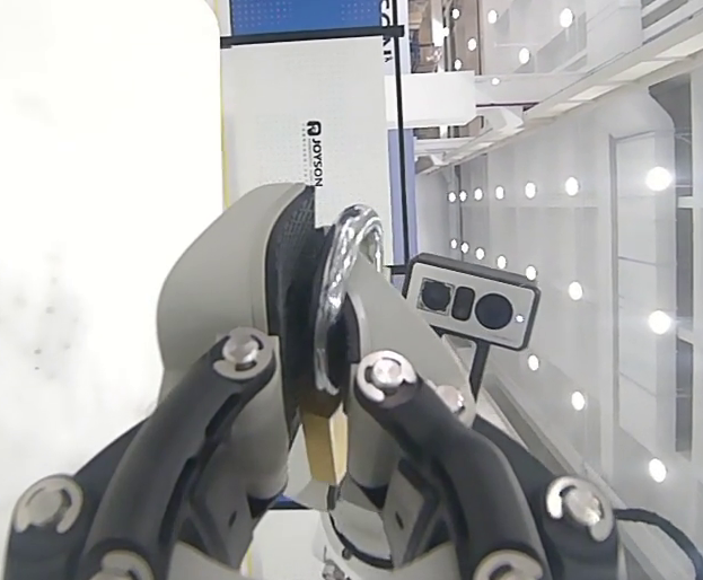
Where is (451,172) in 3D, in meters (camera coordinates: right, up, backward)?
(1.484, 1.741, -7.921)

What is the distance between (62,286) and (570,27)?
7.228 meters

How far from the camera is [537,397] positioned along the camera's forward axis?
784.5cm

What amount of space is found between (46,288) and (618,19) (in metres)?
6.586

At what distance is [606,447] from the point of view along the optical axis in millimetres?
6888

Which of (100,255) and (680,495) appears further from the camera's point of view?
(680,495)

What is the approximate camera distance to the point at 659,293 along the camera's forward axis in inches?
236.93

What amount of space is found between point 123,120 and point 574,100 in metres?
7.110

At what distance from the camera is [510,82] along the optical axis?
665.1 centimetres

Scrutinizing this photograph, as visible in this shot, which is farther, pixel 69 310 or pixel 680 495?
pixel 680 495

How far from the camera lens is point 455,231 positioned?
8028mm

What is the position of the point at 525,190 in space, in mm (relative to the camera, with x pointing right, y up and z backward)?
(2510, 1444, -7795)

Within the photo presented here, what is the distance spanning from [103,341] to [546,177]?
776.8 cm

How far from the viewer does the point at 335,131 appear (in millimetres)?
3179

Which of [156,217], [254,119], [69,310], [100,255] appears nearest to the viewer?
[69,310]

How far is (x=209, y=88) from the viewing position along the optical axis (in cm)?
65.6

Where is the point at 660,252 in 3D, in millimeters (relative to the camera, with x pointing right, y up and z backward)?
(3351, 410, -5909)

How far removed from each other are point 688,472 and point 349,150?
206.54 inches

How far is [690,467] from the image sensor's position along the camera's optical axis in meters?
5.861

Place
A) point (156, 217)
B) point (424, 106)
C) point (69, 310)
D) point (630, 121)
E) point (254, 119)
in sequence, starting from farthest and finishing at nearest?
1. point (424, 106)
2. point (630, 121)
3. point (254, 119)
4. point (156, 217)
5. point (69, 310)

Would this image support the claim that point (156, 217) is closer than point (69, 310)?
No

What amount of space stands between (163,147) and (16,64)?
0.762 ft

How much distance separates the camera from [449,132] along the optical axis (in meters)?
7.635
